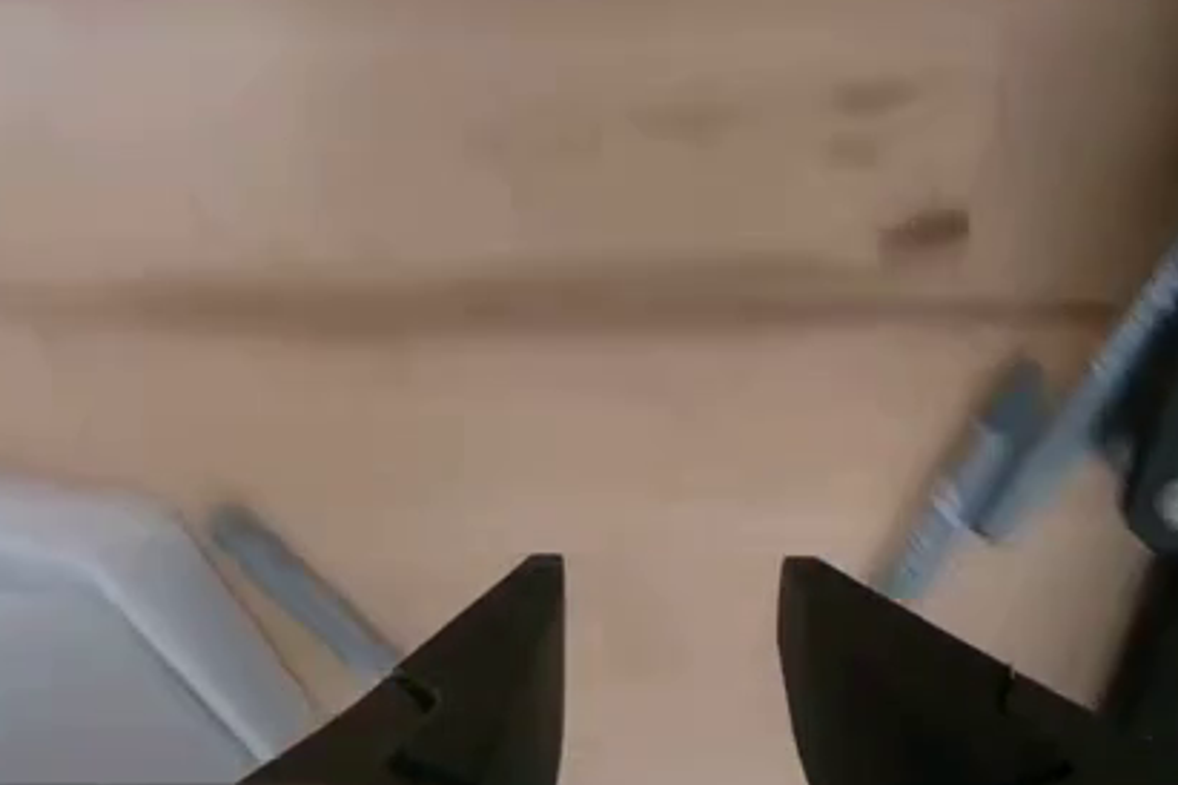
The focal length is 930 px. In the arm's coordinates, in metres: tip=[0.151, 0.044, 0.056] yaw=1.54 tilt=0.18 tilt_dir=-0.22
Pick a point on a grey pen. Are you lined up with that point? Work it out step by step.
Grey pen: pixel (1004, 456)
Spot straight below the gripper: (664, 346)
Offset right in the image: about 0.064 m
Offset up in the image: about -0.021 m
Image right, in the arm's axes = (cos(yaw), sin(yaw)) = (cos(1.54), sin(1.54)) = (0.031, 1.000)
Image up, in the arm's axes = (-sin(yaw), cos(yaw)) = (-1.000, 0.031)
Move = offset right * image right + offset up * image up = 0.064 * (0.031, 1.000) + (-0.021) * (-1.000, 0.031) = (0.023, 0.063) m
Target = tip + move = (0.151, 0.044) + (0.023, 0.063) = (0.174, 0.107) m
Length of the move = sqrt(0.023^2 + 0.063^2) = 0.067 m
Lined up (within 0.02 m)? 0.067 >= 0.02, so no
